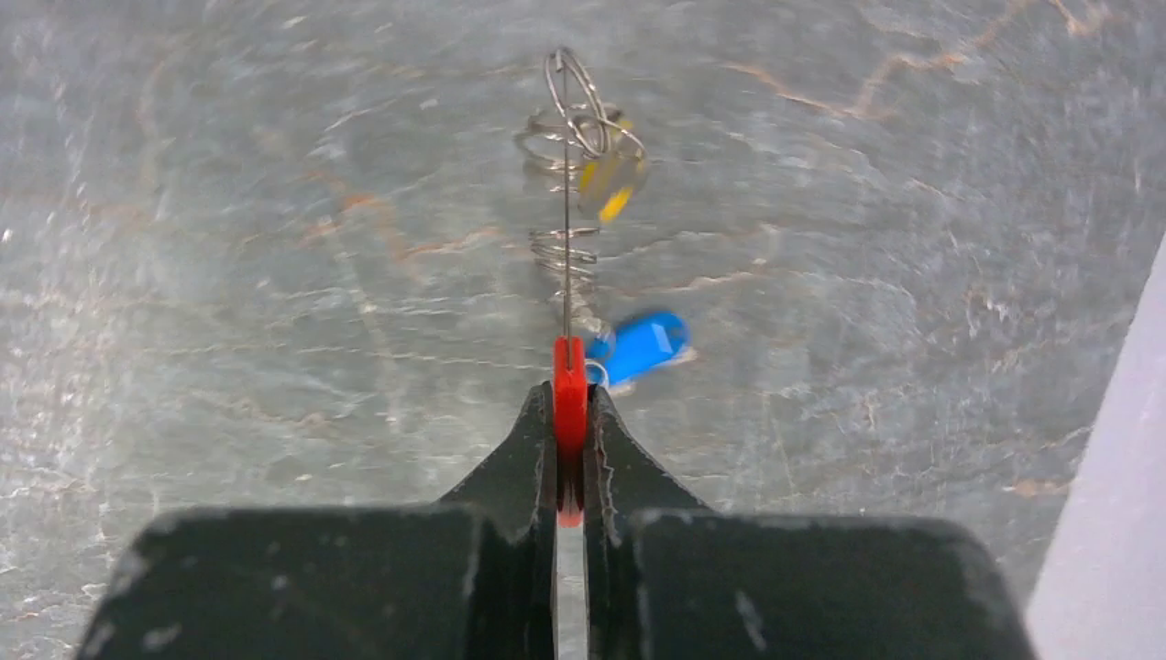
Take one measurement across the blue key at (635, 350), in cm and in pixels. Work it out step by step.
Real size ≈ 2.3 cm
Edges: (623, 325), (646, 371)
Size in pixels = √((646 − 623)² + (371 − 325)²) = 51 px
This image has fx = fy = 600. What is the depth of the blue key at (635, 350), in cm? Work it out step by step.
Depth = focal length × real size ÷ size in pixels = 600 × 2.3 ÷ 51 = 27.1 cm
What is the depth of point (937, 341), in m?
0.332
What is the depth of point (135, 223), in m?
0.193
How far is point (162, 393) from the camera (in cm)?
20.3
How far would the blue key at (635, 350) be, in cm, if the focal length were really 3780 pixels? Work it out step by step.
Depth = focal length × real size ÷ size in pixels = 3780 × 2.3 ÷ 51 = 170.5 cm
